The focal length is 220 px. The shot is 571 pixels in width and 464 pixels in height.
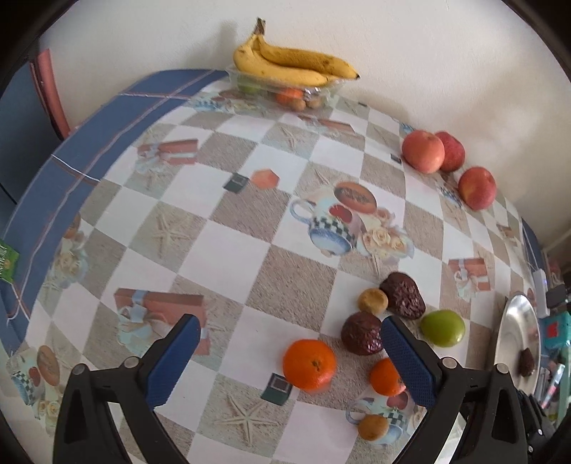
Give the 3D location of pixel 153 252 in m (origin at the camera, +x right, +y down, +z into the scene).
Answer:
(-0.128, 0.001, 0.179)

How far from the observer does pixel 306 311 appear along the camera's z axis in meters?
0.181

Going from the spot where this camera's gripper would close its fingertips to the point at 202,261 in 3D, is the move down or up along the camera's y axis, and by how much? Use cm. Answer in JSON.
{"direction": "up", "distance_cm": 2.5}

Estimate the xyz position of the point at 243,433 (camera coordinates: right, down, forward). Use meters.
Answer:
(-0.037, 0.146, 0.128)

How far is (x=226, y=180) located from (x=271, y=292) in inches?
5.13

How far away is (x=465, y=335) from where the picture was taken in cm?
19.0

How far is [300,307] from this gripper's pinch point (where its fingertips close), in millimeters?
53

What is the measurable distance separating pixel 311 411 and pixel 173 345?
131 mm

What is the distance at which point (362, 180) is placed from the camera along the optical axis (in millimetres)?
251

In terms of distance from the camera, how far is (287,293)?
0.607 ft

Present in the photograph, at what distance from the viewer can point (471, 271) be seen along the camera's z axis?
225 mm

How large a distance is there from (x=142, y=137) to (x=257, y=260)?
263 millimetres

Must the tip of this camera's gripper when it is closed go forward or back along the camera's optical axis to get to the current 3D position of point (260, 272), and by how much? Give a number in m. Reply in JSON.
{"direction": "forward", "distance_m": 0.058}

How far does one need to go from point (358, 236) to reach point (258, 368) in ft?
0.519

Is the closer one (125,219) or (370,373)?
(370,373)

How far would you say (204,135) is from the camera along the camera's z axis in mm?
249

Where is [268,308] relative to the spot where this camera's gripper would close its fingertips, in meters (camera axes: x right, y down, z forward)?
(-0.017, 0.013, 0.046)

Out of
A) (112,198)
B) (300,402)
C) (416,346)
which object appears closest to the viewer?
(416,346)

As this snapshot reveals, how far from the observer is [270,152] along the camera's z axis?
249mm

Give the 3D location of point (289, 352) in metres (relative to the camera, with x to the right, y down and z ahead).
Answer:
(0.000, 0.072, 0.144)

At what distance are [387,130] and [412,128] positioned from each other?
88mm

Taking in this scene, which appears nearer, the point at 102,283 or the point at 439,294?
the point at 102,283

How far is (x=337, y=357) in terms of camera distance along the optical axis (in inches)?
6.59

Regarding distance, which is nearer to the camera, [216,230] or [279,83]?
[216,230]

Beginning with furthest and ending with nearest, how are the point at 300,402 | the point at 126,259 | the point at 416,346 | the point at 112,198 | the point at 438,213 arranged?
1. the point at 438,213
2. the point at 112,198
3. the point at 126,259
4. the point at 300,402
5. the point at 416,346

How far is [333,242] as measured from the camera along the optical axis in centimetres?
21.3

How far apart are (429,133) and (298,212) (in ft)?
0.851
